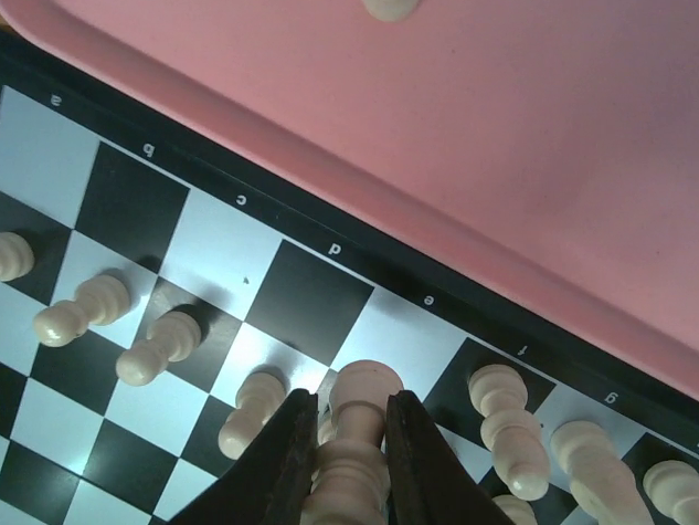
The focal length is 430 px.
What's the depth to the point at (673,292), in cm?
13.2
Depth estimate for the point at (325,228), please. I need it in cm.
12.8
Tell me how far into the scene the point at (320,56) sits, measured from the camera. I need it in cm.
12.8
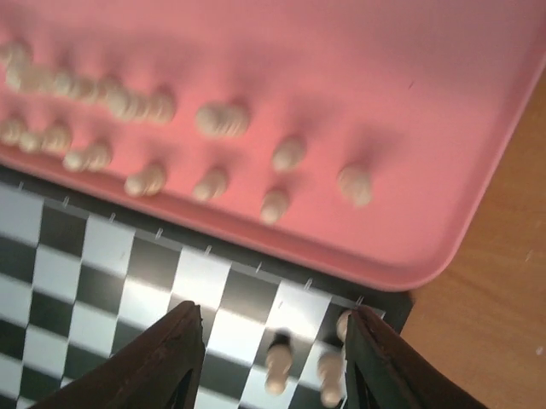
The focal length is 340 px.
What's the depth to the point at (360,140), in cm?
19.0
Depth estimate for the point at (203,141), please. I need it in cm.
20.1
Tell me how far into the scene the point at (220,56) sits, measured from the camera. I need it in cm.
18.9
